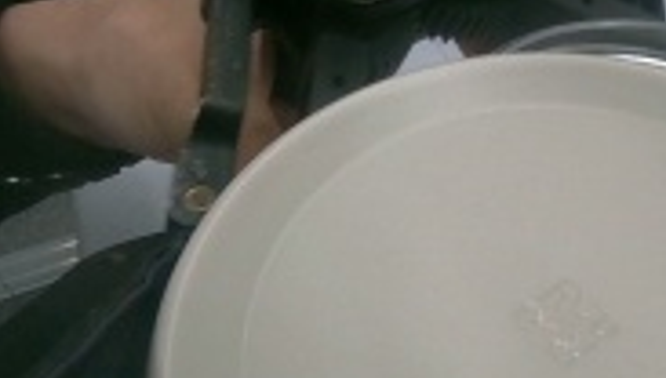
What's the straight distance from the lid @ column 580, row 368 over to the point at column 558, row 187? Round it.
2 centimetres
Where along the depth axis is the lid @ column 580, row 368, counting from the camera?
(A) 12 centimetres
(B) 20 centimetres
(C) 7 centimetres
C
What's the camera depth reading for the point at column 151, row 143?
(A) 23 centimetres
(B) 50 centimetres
A
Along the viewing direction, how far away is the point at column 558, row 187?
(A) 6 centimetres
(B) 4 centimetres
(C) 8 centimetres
C
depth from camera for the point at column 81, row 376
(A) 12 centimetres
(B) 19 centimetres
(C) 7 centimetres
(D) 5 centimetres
C
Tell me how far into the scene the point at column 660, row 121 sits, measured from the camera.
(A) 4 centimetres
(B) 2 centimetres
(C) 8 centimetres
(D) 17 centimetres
C
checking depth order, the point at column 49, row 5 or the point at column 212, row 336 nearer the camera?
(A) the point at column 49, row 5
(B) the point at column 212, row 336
B
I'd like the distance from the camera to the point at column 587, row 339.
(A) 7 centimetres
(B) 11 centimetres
A
